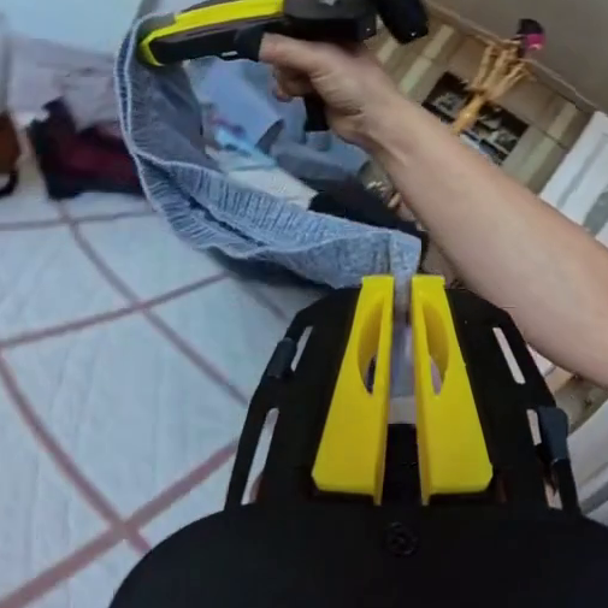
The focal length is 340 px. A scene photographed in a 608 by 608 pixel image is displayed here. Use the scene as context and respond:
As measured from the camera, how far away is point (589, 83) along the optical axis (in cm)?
247.6

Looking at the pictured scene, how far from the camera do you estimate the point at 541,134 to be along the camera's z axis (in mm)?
3255

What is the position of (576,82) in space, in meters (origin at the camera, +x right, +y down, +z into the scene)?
(3.213, -2.787, 2.664)

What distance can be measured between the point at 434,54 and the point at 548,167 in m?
2.20

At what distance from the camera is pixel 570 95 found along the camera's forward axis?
9.415 ft

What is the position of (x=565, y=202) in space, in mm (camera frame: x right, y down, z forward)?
(2028, -799, 2044)

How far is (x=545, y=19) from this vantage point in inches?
81.70

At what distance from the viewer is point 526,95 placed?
318.8 centimetres

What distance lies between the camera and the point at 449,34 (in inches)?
131.41

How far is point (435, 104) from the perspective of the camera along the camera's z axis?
3.82 metres

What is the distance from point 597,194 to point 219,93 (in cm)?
313.9

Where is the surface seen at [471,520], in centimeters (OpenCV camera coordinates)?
(2.6, 3.8, 4.7)

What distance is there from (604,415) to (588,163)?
1.97m

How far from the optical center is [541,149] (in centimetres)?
331.5

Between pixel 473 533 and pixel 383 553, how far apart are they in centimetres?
1.5

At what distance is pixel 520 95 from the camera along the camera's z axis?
323.0 centimetres
